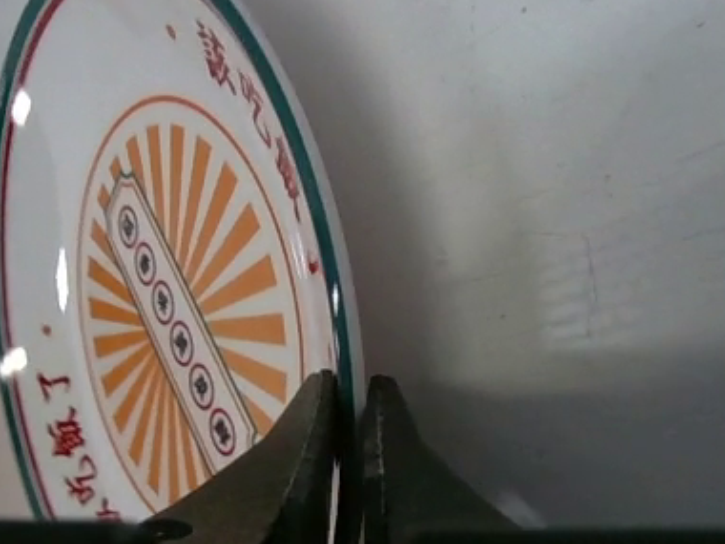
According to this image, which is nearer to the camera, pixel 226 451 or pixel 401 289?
pixel 401 289

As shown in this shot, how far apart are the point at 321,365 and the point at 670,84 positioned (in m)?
0.086

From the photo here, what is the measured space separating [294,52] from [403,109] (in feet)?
0.122

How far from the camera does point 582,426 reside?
12.0 cm

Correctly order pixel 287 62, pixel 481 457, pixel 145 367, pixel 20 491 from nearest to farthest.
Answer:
pixel 481 457 → pixel 287 62 → pixel 145 367 → pixel 20 491

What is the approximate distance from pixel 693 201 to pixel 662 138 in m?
0.010

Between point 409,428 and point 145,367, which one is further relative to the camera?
point 145,367

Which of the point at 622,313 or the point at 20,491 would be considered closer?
the point at 622,313

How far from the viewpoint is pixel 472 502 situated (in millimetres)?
83

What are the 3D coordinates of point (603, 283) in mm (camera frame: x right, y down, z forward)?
(38, 2, 115)

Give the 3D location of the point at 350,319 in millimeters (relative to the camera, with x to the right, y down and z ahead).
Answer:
(-2, 9, 134)

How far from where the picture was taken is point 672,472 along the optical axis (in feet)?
0.356

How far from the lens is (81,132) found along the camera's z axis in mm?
231

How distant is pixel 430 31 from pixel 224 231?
0.238ft

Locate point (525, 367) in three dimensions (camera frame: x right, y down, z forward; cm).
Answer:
(2.8, 1.6, 12.7)

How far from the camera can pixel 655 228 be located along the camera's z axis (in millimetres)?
109

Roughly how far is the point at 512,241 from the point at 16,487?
0.304 metres

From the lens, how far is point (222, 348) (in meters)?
0.188

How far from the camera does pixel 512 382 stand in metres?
0.130

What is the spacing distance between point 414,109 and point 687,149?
0.054m

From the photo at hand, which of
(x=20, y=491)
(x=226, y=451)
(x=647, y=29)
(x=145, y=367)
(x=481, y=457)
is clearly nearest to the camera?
(x=647, y=29)

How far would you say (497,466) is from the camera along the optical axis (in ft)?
0.437

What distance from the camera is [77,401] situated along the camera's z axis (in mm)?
254
